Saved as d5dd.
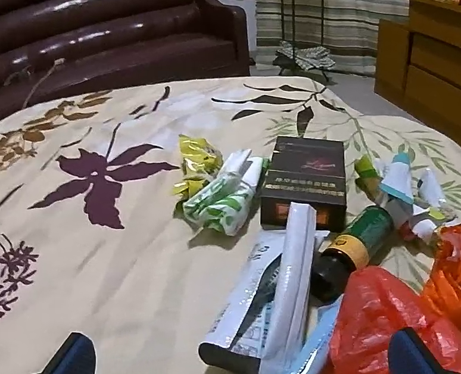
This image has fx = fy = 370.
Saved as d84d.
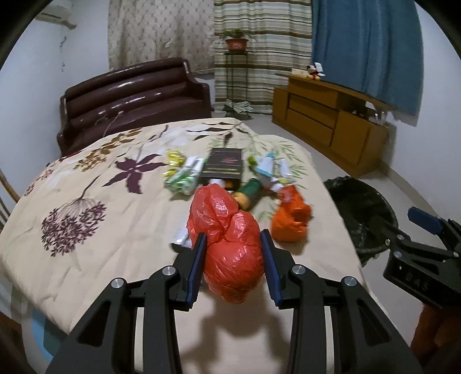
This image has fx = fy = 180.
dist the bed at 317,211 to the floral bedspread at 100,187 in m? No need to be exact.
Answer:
Roughly 0.4 m in a straight line.
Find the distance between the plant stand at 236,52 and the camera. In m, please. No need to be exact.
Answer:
Maybe 1.7 m.
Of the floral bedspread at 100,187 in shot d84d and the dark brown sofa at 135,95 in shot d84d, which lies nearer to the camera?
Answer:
The floral bedspread is in front.
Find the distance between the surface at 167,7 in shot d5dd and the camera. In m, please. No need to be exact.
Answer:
That's 2.3 m.
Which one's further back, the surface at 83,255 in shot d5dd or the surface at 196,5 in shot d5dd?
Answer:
The surface at 196,5 in shot d5dd sits farther back.
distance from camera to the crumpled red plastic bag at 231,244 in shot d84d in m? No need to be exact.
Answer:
0.1 m, roughly.
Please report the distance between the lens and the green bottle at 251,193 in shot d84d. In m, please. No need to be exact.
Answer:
Estimated at 0.2 m.
